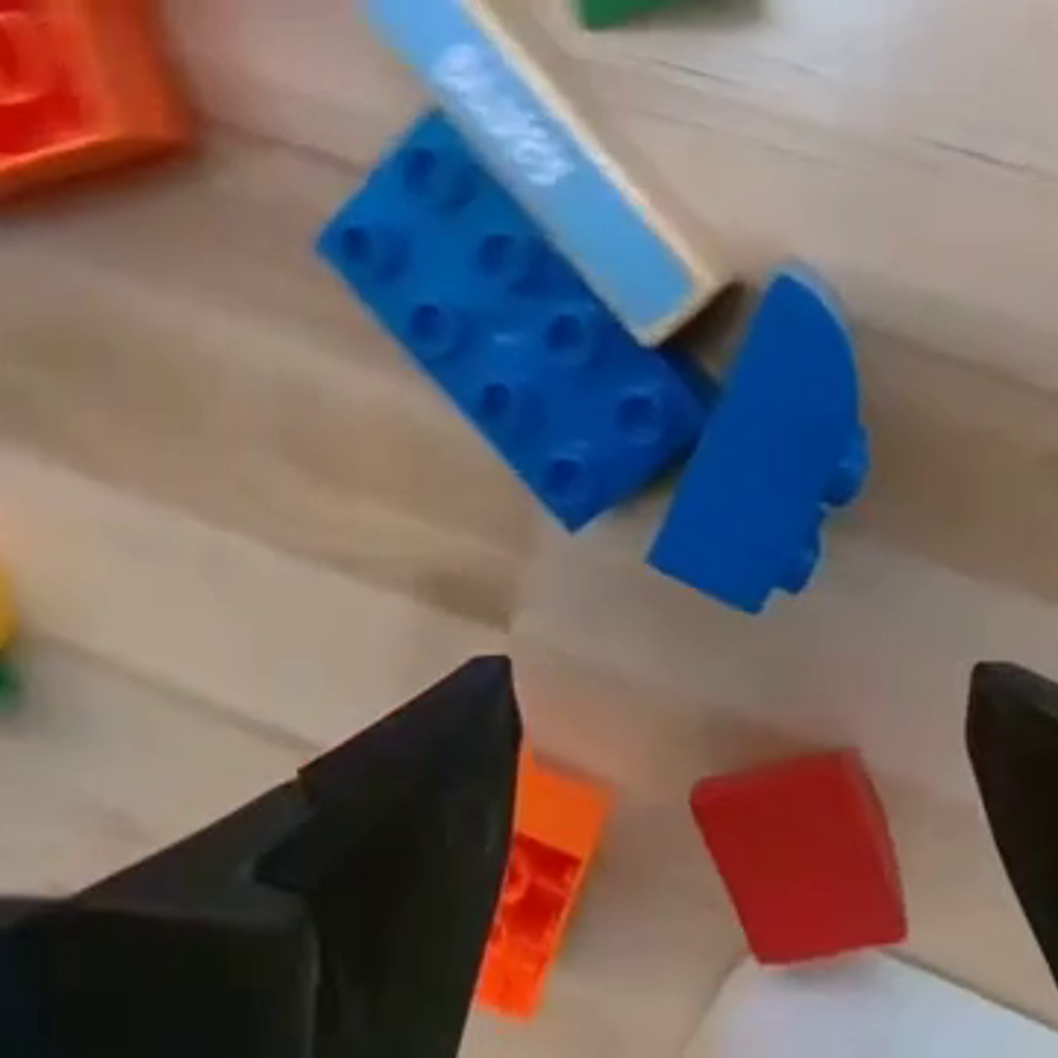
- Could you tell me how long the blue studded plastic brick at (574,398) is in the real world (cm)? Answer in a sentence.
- Measured along its longest side, the blue studded plastic brick at (574,398) is about 6.4 centimeters.
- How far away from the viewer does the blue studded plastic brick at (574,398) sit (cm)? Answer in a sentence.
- The camera is separated from the blue studded plastic brick at (574,398) by 15.3 centimeters.
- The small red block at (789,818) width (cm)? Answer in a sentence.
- The span of the small red block at (789,818) from edge to edge is 3.1 centimeters.
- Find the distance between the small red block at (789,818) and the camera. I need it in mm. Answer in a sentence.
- In camera coordinates, the small red block at (789,818) has a depth of 175 millimeters.
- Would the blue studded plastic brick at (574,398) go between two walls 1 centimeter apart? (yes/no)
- No
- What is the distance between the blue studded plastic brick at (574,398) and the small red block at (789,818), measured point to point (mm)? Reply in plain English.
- Straight-line distance, the blue studded plastic brick at (574,398) to the small red block at (789,818): 85 millimeters.
